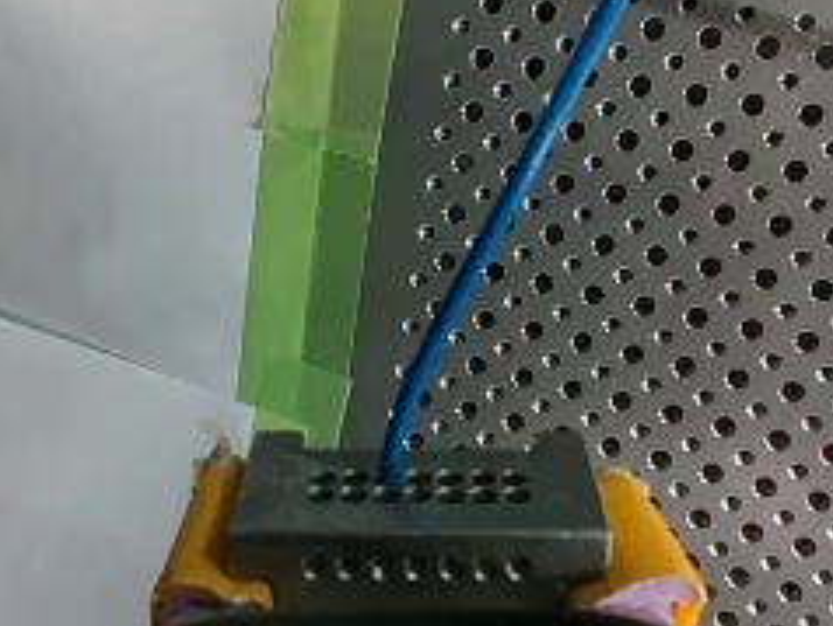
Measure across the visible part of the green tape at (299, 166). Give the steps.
Physical size ≈ 4.8 cm
Opposite edges: (263, 158), (374, 173)
Apparent size = sqrt((374 - 263)^2 + (173 - 158)^2) = 112 px
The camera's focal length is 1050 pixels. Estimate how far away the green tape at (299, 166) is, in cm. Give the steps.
Depth = focal length * physical size / apparent size = 1050 * 4.8 / 112 = 45.0 cm
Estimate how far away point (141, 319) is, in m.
0.475
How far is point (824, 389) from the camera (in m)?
0.396
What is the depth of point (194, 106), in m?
0.439
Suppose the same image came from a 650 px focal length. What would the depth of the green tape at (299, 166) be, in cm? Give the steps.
Depth = focal length * physical size / apparent size = 650 * 4.8 / 112 = 27.9 cm
